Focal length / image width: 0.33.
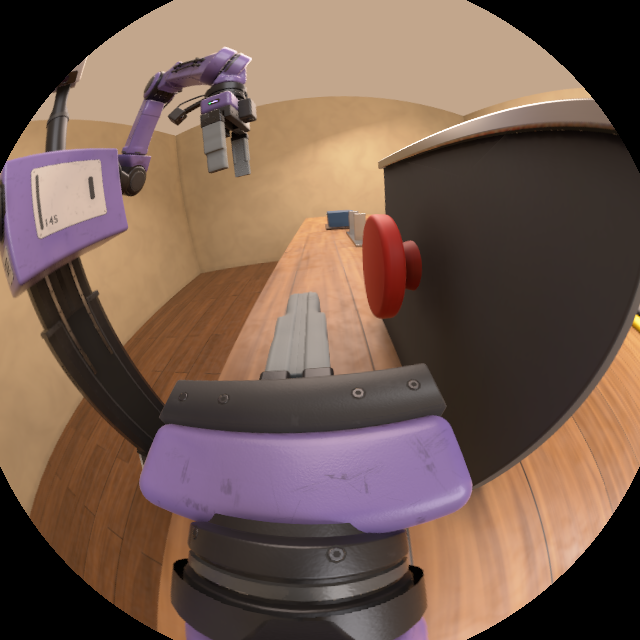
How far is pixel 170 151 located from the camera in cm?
195.9

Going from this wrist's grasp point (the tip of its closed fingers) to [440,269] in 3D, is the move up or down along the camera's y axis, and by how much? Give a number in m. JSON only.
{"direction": "up", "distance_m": 0.033}

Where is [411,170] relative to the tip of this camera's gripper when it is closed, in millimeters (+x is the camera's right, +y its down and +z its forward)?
(99, -138, 4)

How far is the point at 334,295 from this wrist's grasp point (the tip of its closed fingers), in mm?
313

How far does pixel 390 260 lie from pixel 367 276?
61 millimetres

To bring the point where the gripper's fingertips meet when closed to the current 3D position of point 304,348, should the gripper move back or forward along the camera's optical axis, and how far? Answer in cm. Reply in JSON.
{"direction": "back", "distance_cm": 5.9}

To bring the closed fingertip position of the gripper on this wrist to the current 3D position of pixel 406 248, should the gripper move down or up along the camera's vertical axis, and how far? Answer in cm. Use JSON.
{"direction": "up", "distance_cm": 4.7}

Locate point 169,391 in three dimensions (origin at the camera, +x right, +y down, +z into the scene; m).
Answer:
(-0.999, 0.474, 1.104)

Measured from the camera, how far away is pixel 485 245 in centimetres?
8.9

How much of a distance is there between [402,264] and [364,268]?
0.239 feet

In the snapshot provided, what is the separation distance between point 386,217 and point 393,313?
69 millimetres

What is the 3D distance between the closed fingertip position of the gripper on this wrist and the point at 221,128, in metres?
0.272

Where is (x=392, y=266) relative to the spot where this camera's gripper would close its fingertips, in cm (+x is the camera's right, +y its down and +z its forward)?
(5.5, -2.5, -3.1)

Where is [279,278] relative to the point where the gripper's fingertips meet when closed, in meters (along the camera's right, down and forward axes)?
(-0.104, -0.109, 0.429)

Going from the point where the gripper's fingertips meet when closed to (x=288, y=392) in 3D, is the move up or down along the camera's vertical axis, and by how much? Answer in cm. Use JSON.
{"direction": "down", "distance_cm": 3.0}

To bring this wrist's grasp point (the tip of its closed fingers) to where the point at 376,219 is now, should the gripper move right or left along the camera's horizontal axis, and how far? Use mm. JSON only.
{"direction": "right", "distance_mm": 49}

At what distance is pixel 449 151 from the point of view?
9.3 cm

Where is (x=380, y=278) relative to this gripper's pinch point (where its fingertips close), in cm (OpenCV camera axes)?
(5.1, -2.1, -1.6)

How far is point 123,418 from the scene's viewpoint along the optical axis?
420 mm

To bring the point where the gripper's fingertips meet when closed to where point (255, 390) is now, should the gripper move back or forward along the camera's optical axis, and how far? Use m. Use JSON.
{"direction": "back", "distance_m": 0.089}
